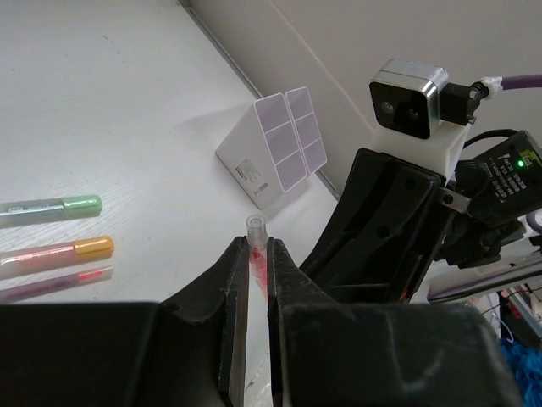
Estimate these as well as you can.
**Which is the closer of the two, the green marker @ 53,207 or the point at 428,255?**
The point at 428,255, by the look of it.

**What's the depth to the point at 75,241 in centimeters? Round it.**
The camera is 39 centimeters from the point at 75,241.

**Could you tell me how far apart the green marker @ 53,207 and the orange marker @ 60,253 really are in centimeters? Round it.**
That's roughly 6 centimeters.

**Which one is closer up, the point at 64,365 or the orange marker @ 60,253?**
Going with the point at 64,365.

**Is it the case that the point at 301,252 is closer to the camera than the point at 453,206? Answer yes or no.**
no

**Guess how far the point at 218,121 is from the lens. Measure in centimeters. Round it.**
Its depth is about 66 centimeters.

